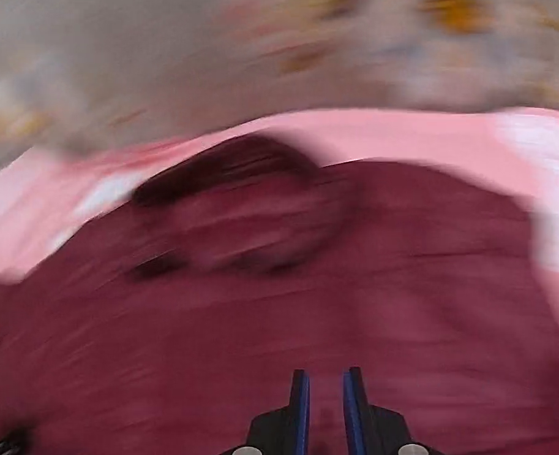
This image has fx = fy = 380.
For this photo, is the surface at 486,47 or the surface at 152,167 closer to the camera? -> The surface at 486,47
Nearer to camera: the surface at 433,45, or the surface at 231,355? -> The surface at 231,355
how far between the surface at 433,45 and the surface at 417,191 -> ~0.224 m
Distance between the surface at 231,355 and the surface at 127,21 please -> ~0.416 m
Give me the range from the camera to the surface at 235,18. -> ~0.386 m
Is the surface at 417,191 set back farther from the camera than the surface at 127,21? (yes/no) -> No
